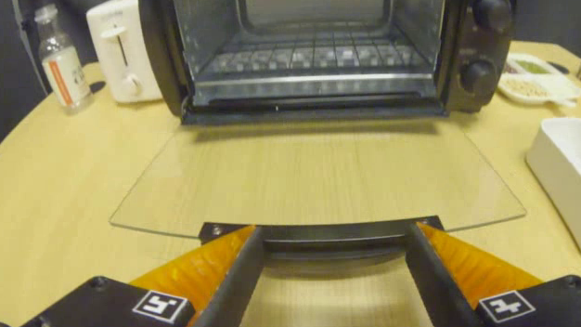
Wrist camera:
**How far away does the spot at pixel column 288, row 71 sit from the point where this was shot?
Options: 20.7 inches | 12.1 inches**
12.1 inches

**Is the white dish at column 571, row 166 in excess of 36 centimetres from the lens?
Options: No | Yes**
No

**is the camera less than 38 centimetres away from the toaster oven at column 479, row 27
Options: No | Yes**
Yes

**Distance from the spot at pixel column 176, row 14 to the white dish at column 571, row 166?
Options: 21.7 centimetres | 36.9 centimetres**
36.9 centimetres

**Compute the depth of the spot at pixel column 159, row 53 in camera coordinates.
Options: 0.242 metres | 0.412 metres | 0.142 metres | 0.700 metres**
0.242 metres

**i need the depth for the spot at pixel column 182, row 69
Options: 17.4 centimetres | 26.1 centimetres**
26.1 centimetres

